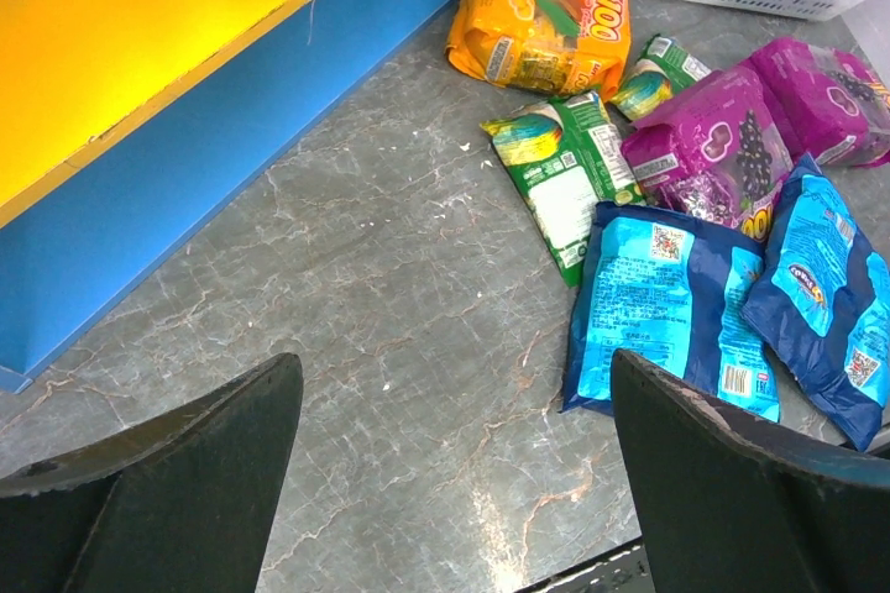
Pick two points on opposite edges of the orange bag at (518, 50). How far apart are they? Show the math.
Real size ≈ 16.7 cm
Edge pixels: (448, 50), (628, 50)
Size in pixels = 628 - 448 = 180 px
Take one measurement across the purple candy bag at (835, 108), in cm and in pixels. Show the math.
Real size ≈ 15.6 cm
Edge pixels: (799, 41), (866, 166)
Size in pixels = √((866 - 799)² + (166 - 41)²) = 142 px
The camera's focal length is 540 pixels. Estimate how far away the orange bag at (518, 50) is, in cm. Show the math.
Distance = focal length × real size / size in pixels = 540 × 16.7 / 180 = 50.1 cm
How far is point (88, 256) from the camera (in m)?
0.359
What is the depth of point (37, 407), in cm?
32.8
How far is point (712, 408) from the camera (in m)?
0.100
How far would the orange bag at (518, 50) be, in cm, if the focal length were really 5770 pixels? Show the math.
Distance = focal length × real size / size in pixels = 5770 × 16.7 / 180 = 535.3 cm
